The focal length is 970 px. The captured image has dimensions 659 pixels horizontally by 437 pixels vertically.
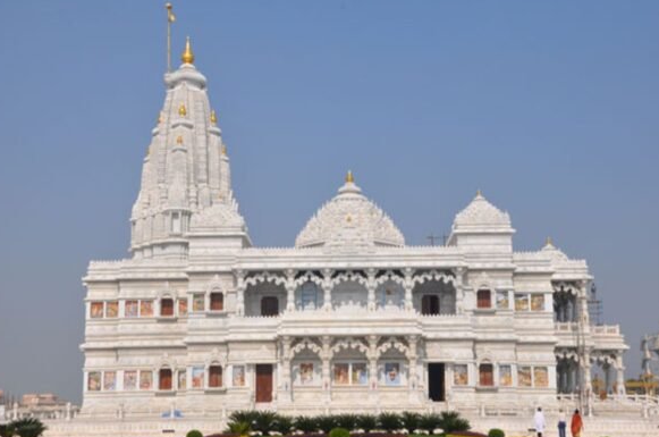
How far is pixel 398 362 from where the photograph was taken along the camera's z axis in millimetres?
54369

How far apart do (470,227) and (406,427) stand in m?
22.3

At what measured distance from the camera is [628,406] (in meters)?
50.5

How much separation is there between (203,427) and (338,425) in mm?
7851

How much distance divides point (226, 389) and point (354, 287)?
9949 mm

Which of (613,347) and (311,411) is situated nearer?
(311,411)

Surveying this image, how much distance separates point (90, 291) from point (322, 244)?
48.6 feet

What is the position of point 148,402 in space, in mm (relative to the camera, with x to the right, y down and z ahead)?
(-10746, 10881, 57613)

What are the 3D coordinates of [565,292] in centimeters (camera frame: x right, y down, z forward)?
(1476, 461, 6096)

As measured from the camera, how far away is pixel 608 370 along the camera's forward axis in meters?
61.3

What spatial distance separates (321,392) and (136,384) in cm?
1214

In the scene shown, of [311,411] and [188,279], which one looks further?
[188,279]

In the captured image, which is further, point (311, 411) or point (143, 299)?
point (143, 299)

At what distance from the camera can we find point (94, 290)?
60.5 m

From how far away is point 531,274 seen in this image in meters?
58.1

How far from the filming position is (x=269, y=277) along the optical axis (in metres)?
57.7

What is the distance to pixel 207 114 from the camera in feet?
230

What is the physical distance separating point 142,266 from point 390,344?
16843mm

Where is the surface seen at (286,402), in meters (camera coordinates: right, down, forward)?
(-2.35, 10.00, 52.98)

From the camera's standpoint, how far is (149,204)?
2624 inches

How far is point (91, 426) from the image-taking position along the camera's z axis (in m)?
42.6
